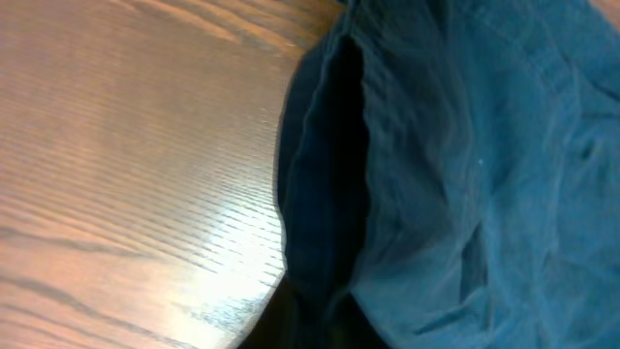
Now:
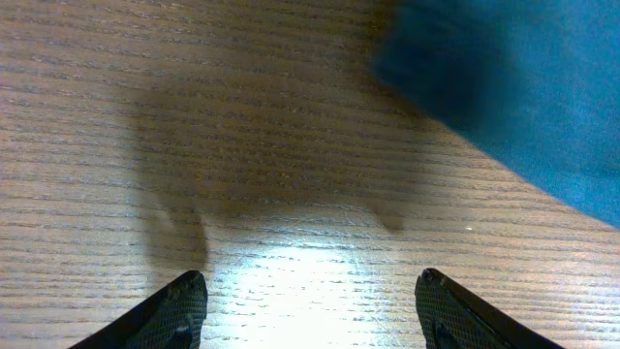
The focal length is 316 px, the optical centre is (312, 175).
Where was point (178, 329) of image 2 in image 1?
on the gripper
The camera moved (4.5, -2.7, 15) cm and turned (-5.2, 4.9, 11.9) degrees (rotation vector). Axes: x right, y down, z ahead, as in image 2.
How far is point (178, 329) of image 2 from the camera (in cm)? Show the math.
Match in image 1: it moves with the camera, so can't triangulate
Estimated depth ≈ 7.7 cm
